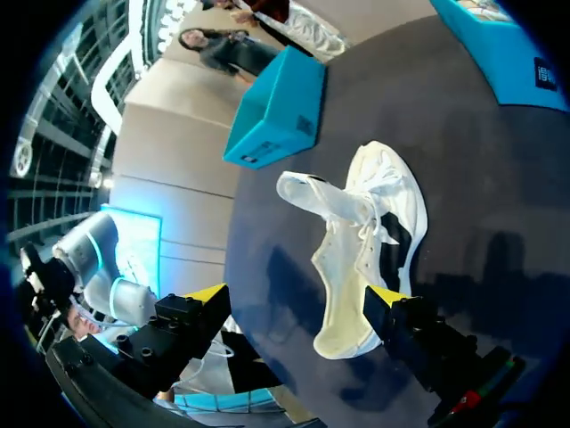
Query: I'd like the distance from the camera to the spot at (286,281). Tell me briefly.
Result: Estimated at 0.44 meters.
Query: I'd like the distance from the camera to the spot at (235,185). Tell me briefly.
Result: Estimated at 1.86 meters.
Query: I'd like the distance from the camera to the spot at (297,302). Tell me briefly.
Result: Estimated at 0.39 meters.
